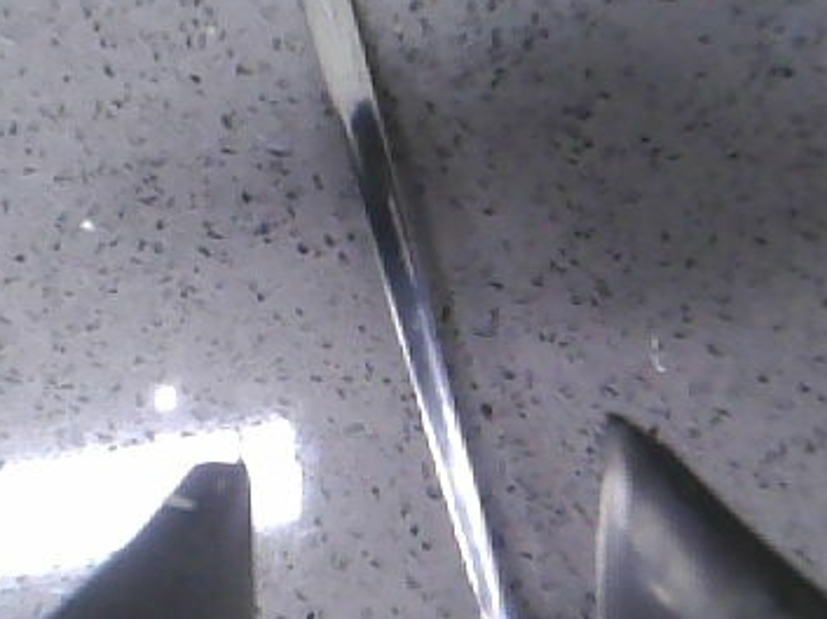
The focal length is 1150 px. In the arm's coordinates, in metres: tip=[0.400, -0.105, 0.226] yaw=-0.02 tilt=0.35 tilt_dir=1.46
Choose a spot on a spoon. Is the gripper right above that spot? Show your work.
Spoon: pixel (427, 369)
Going straight down, the gripper lands at: (415, 379)
Error right in the picture ≈ 0.002 m
Error up in the picture ≈ 0.002 m
Picture right, in the arm's axes = (cos(yaw), sin(yaw)) = (cos(-0.02), sin(-0.02)) = (1.000, -0.020)
Picture up, in the arm's axes = (-sin(yaw), cos(yaw)) = (0.020, 1.000)
Move = error right * picture right + error up * picture up = 0.002 * (1.000, -0.020) + 0.002 * (0.020, 1.000) = (0.002, 0.002) m
New position = tip + move = (0.400, -0.105) + (0.002, 0.002) = (0.402, -0.103) m
Length of the move = sqrt(0.002^2 + 0.002^2) = 0.003 m
Lined up (within 0.02 m)? 0.003 < 0.02, so yes
